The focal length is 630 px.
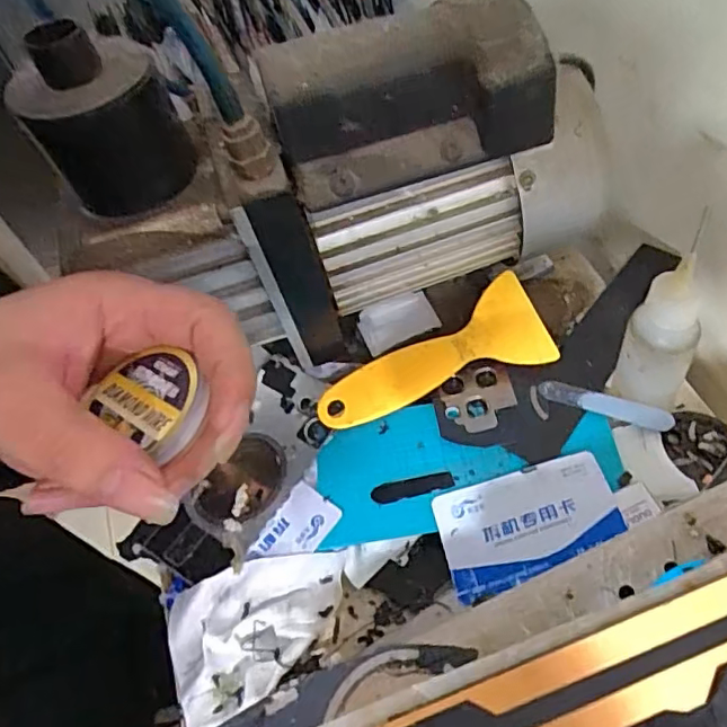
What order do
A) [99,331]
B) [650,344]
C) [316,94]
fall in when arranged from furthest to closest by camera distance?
[650,344] > [316,94] > [99,331]

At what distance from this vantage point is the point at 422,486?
12.81 inches

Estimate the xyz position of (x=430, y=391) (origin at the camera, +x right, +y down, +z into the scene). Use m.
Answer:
(0.039, 0.015, 0.351)

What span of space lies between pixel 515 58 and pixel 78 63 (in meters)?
0.177

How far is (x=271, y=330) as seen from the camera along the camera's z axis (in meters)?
0.339

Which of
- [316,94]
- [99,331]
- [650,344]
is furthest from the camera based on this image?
[650,344]

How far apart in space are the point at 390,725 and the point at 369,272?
0.208 metres

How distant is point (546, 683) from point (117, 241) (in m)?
0.239

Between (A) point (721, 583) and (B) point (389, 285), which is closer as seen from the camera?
(A) point (721, 583)

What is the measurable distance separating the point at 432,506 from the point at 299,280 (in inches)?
5.11

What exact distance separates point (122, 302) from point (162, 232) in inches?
2.44

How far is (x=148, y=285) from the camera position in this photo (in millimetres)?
236

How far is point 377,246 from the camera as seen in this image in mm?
314

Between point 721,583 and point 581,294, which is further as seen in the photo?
point 581,294

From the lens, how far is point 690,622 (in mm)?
161

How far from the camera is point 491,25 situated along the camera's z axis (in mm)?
273

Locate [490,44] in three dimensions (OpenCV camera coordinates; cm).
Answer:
(5.7, -14.3, 26.8)

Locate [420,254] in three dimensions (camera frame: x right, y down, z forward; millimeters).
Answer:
(31, -57, 321)

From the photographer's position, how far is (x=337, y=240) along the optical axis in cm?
30.8

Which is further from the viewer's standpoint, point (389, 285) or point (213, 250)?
point (389, 285)

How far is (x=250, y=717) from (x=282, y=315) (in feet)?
0.581

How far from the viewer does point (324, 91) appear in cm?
26.8

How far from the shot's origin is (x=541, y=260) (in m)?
0.414
